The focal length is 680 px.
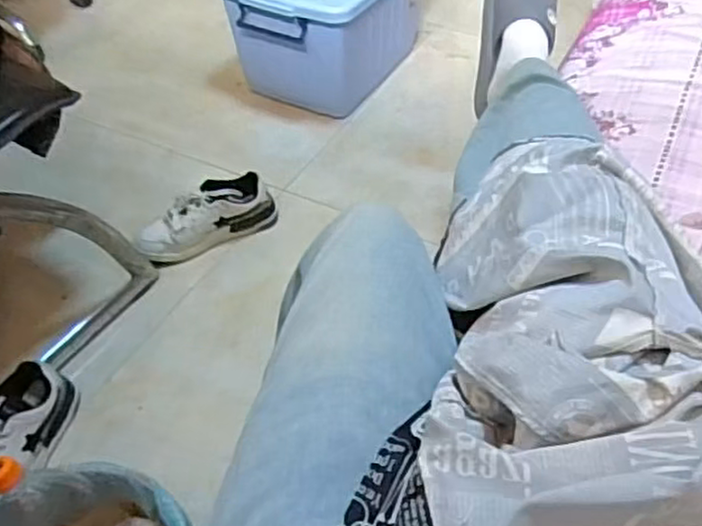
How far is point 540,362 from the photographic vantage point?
0.425 metres

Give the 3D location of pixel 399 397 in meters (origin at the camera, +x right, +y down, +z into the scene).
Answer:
(0.034, 0.092, 0.465)

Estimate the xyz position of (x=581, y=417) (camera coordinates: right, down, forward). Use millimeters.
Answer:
(143, 96, 411)

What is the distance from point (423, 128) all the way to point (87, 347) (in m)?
0.842

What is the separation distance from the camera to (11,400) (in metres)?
1.050

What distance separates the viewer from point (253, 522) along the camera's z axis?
1.316ft

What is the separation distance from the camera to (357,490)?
0.398m

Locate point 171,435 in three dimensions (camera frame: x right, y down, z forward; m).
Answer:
(-0.286, 0.278, 1.136)

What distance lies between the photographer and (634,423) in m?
0.407

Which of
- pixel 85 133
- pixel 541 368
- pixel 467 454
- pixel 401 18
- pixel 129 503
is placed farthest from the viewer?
pixel 401 18

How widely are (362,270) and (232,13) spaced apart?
1089 millimetres

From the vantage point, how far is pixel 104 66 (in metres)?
1.810

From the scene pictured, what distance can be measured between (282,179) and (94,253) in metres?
0.400

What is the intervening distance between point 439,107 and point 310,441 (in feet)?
4.236

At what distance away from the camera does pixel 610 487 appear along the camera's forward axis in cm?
32.6

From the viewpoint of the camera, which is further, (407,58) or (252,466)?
(407,58)

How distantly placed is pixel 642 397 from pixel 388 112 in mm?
1284

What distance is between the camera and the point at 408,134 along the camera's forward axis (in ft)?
5.124

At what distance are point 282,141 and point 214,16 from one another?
65.3 centimetres

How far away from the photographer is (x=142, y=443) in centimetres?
112.6

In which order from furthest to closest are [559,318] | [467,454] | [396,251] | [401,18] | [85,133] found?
[401,18] → [85,133] → [396,251] → [559,318] → [467,454]

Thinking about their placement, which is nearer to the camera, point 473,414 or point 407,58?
point 473,414

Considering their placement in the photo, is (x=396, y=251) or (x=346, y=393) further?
(x=396, y=251)
